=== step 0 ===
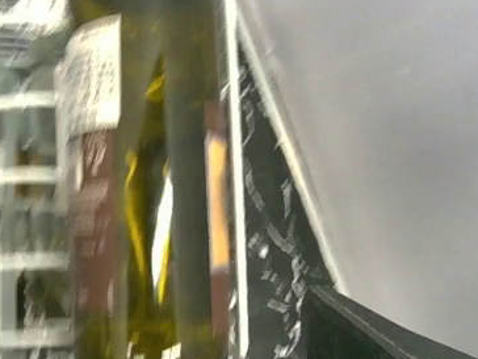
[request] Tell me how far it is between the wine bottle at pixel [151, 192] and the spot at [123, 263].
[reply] 3.2 cm
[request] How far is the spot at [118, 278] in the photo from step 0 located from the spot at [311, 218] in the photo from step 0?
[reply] 28.1 cm
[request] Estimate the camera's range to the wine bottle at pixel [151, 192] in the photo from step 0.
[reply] 23.8 cm
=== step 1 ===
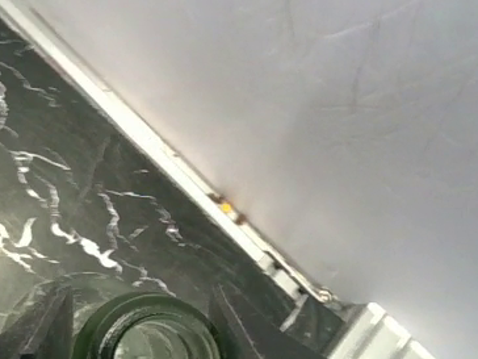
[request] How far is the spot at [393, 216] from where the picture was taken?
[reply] 35.6 cm
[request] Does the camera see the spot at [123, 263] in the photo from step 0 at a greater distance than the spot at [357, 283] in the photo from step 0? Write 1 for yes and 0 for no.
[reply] 0
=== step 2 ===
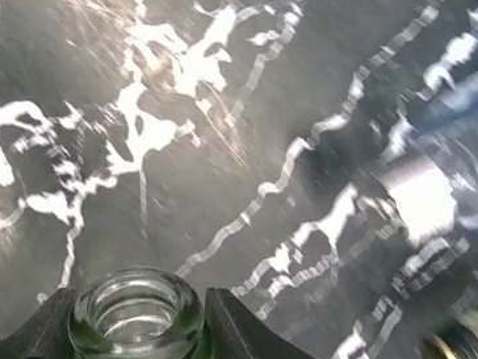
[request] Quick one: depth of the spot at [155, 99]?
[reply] 23.8 cm
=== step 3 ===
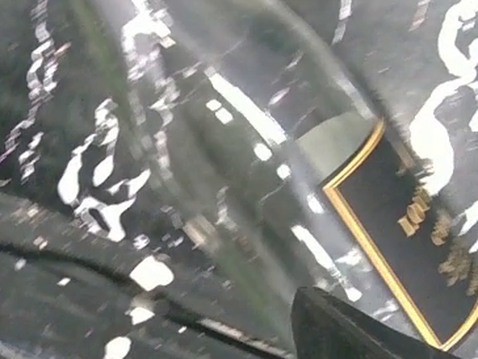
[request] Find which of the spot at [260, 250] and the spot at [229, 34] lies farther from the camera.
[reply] the spot at [260, 250]
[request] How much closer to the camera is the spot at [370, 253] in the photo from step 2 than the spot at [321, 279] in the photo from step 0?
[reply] 19.4 cm
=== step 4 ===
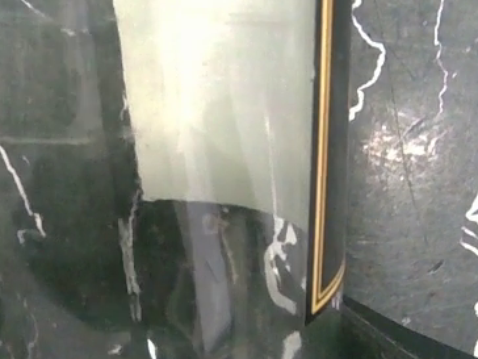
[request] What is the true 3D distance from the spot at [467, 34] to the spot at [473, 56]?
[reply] 0.6 cm
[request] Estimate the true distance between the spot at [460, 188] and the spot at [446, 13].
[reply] 4.4 cm
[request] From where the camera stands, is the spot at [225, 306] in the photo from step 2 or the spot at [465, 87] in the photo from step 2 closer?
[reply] the spot at [225, 306] in the photo from step 2
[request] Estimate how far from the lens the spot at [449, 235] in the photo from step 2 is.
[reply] 30.2 cm
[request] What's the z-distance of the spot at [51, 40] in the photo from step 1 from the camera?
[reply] 43.6 cm
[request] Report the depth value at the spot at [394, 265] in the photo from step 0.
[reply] 47.1 cm
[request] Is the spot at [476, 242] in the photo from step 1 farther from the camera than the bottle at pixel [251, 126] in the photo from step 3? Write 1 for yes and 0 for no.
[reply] 1
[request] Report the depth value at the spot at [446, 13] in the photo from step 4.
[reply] 14.2 cm
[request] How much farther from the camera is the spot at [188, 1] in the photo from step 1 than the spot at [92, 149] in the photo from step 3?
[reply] 5.6 cm
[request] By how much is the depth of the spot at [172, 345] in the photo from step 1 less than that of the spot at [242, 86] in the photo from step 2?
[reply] 12.6 cm
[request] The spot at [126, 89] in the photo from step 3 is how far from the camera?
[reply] 26.1 cm
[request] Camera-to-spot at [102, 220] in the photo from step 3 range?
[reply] 29.0 cm
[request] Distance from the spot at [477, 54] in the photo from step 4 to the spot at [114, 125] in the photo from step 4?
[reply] 9.3 cm
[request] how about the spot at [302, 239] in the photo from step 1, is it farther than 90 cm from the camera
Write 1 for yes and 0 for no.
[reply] 0
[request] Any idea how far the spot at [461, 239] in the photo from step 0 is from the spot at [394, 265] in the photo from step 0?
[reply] 7.2 cm
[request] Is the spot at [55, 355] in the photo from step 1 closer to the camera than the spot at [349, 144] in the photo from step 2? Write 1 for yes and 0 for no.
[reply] 1
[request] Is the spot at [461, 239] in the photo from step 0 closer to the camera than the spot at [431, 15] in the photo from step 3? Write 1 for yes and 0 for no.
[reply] 0
